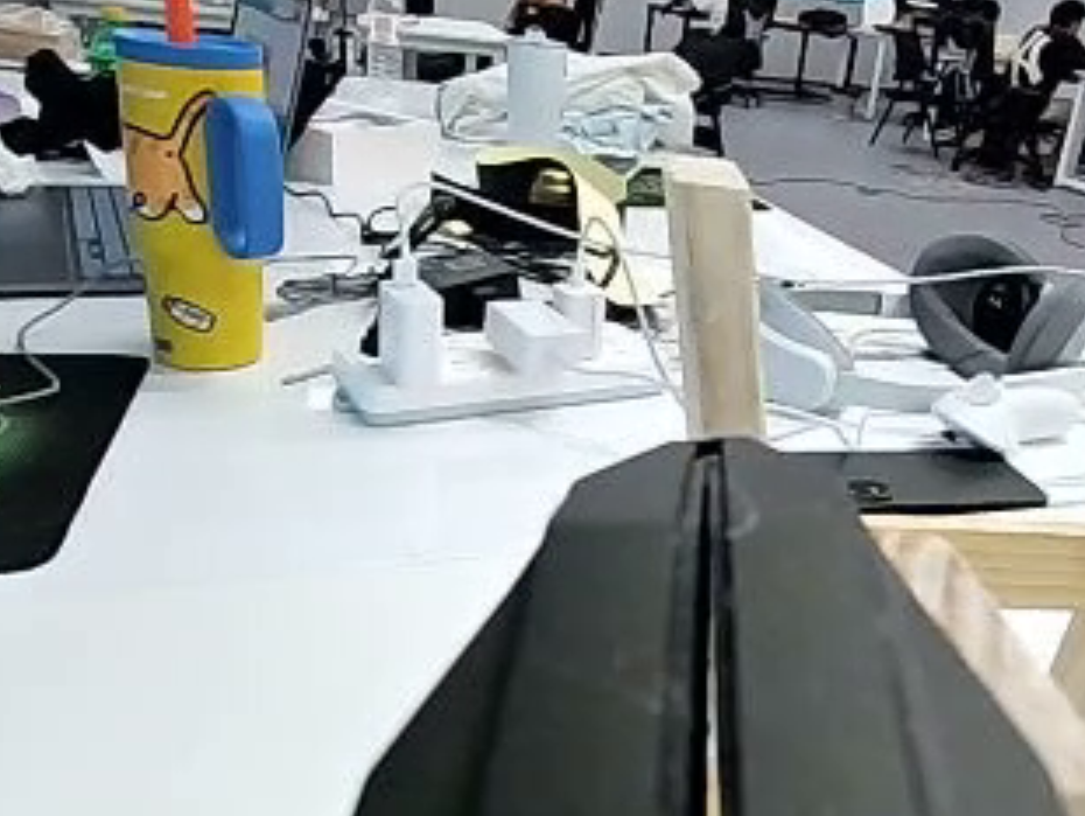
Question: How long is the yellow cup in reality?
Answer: about 8.0 inches

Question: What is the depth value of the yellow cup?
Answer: about 25.8 inches

